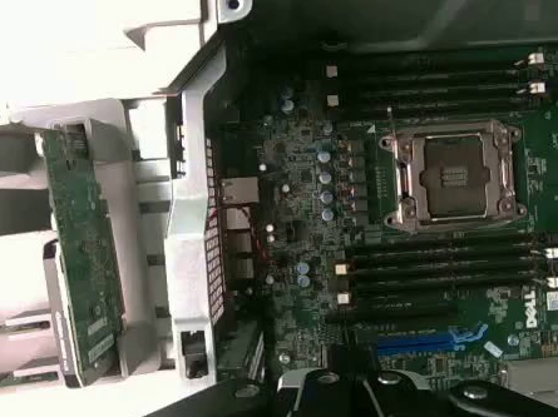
dist pixel 194,123 to pixel 482,134 (mm):
217
Distance (pixel 331,299, pixel 285,157) (mm):
107
sensor-to-pixel 331,299 distance (mm):
353
lens-to-pixel 482,134 distance (mm):
339
pixel 285,157 vs pixel 194,123 nearer camera:
pixel 194,123
